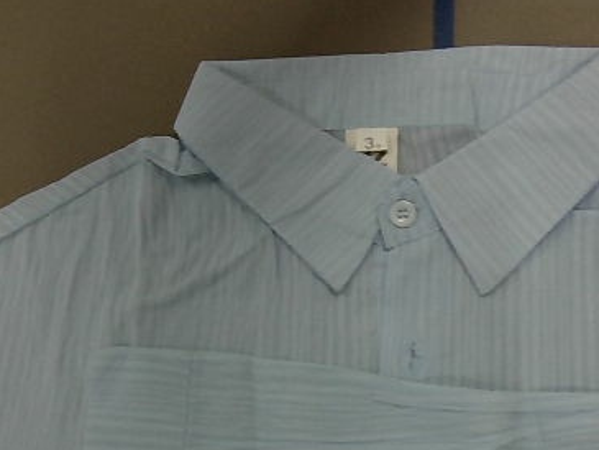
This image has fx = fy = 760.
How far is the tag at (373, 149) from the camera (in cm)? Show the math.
Real size ≈ 2.0 cm
Edge pixels: (355, 149), (397, 149)
Apparent size = 397 - 355 = 42 px
Distance from the camera = focal length * real size / apparent size = 760 * 2.0 / 42 = 36.2 cm
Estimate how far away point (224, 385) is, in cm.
34.9
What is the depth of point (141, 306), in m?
0.36
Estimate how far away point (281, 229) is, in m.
0.36
